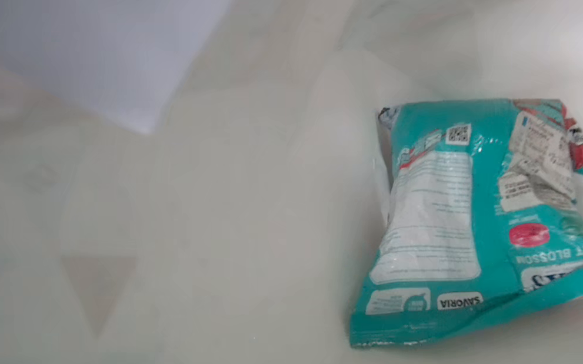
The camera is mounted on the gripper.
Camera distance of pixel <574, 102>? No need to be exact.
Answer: 227 millimeters.
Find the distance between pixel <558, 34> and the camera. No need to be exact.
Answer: 238 millimeters.
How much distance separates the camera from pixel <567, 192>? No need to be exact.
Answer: 197 millimeters.
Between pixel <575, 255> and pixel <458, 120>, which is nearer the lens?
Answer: Pixel <575, 255>.
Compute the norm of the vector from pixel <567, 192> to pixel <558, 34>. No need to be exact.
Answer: 104 millimeters.
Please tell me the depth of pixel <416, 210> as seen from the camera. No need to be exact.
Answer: 216 millimeters.
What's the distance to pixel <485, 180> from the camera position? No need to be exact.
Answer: 206 millimeters.
